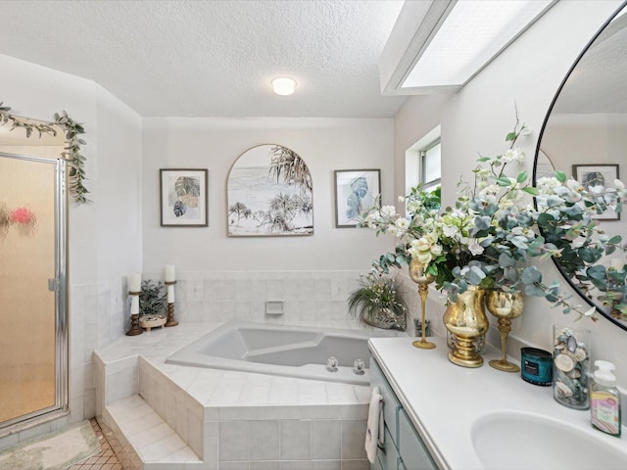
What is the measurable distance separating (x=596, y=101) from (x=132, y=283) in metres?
2.88

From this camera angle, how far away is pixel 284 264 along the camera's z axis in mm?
2711

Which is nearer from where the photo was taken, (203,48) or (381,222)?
(381,222)

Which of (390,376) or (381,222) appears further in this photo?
(381,222)

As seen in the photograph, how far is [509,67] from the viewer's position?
109 centimetres

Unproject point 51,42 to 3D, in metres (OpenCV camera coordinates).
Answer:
(-1.50, -1.10, 1.63)

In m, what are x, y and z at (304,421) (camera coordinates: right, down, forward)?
(-0.05, 0.93, 1.42)

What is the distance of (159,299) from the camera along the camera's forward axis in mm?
2592

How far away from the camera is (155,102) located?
237 cm

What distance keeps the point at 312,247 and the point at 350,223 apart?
426 millimetres

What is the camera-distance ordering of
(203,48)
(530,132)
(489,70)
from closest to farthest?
1. (530,132)
2. (489,70)
3. (203,48)

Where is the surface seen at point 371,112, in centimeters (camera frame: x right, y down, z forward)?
(53, -111, 257)

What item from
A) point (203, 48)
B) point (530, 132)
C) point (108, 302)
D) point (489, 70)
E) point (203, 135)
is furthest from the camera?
point (203, 135)

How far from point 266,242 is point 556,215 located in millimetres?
2216

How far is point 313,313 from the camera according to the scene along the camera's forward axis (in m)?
2.68

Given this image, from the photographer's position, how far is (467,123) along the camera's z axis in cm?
138

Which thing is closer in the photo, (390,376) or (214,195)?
(390,376)

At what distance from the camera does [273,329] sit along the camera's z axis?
251 centimetres

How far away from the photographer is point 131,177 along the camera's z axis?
2.52 metres

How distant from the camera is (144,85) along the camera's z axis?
2.11m

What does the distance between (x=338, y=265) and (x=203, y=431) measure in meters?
1.67

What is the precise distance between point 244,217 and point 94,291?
127 cm

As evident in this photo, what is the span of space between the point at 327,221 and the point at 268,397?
1.61 m
